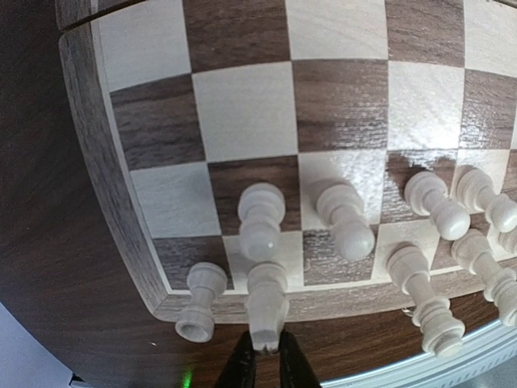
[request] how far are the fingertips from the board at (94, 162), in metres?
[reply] 0.095 metres.
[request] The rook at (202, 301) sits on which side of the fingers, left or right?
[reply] Left.
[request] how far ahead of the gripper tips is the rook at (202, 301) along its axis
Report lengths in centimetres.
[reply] 0.8 centimetres.
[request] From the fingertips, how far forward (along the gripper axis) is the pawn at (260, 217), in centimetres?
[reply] 0.6 centimetres.
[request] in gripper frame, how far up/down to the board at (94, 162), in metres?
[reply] Up by 0.064 metres.
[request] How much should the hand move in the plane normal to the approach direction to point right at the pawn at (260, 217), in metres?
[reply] Left by 0.003 metres, up by 0.050 metres.
